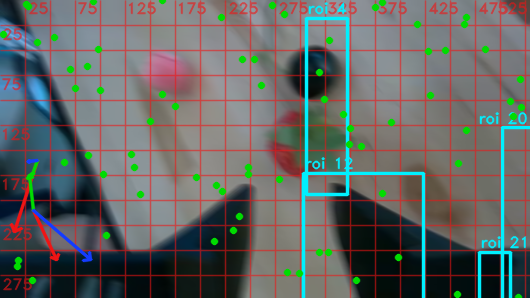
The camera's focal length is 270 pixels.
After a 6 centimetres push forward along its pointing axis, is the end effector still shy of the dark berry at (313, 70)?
No
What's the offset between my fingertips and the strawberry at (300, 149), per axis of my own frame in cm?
0.4 centimetres to the right / 1.1 centimetres up / 2.5 centimetres forward
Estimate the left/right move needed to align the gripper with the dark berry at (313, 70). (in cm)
0.9 centimetres to the right
